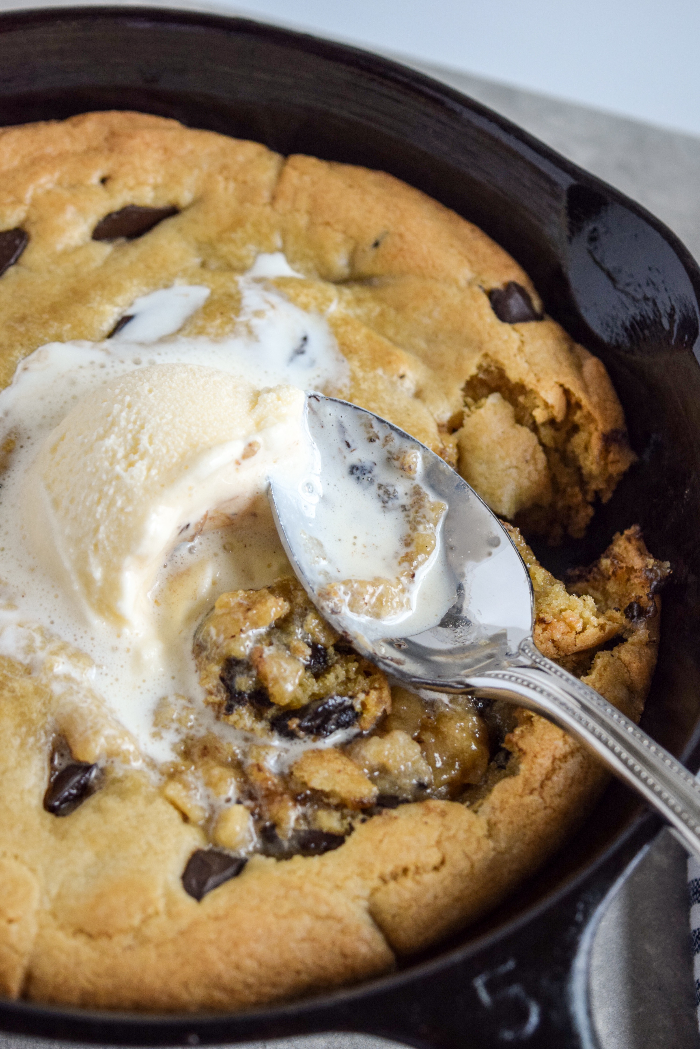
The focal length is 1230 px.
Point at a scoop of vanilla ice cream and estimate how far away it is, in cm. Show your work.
Pixel: (150, 477)
Edge pixels: (45, 563), (293, 387)
Size in the image = √((293 − 45)² + (563 − 387)²) = 304 px
Physical size ≈ 5.2 cm
Distance = focal length × physical size / size in the image = 1230 × 5.2 / 304 = 21.0 cm
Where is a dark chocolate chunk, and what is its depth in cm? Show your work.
Pixel: (316, 718)
Edge pixels: (272, 727), (355, 709)
Size in the image = √((355 − 272)² + (727 − 709)²) = 85 px
Physical size ≈ 1.4 cm
Distance = focal length × physical size / size in the image = 1230 × 1.4 / 85 = 20.3 cm
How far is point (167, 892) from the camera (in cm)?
18.9
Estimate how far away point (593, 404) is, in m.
0.245
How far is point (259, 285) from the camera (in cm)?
25.0
